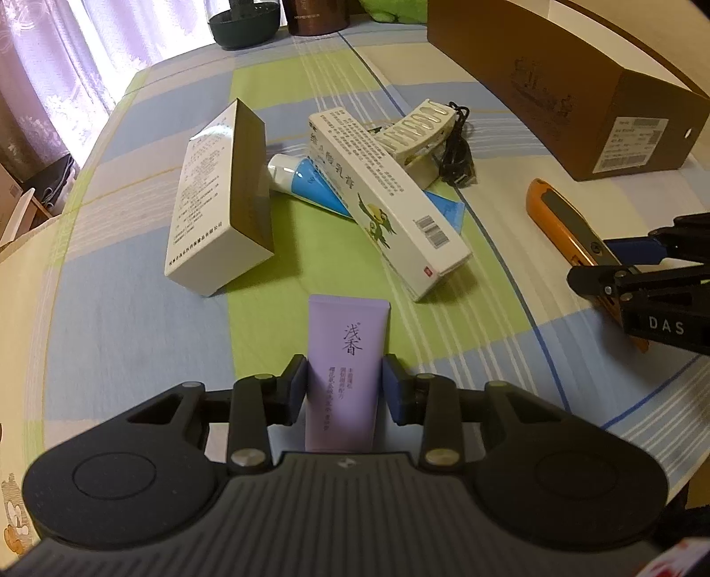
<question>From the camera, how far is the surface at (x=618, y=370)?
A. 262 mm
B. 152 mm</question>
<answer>B.</answer>
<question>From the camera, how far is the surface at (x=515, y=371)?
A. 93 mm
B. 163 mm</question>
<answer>B.</answer>
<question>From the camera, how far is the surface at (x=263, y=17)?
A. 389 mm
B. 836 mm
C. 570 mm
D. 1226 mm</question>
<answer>A.</answer>
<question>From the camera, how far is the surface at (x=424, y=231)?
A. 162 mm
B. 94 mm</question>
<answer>A.</answer>
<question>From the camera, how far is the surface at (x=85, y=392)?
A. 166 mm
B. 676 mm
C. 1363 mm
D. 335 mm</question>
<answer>A.</answer>
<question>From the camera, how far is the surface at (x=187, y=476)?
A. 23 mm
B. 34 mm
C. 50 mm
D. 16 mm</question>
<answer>C.</answer>
